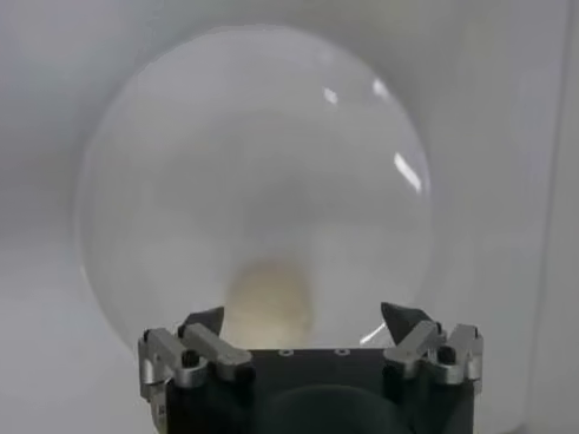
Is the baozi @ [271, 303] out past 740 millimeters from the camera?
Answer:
No
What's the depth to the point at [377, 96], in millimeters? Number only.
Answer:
349
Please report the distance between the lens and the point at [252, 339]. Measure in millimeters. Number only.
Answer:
346
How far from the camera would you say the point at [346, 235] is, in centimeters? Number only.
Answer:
37
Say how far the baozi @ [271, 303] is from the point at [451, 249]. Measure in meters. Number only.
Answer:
0.21
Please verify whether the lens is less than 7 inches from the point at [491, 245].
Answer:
No
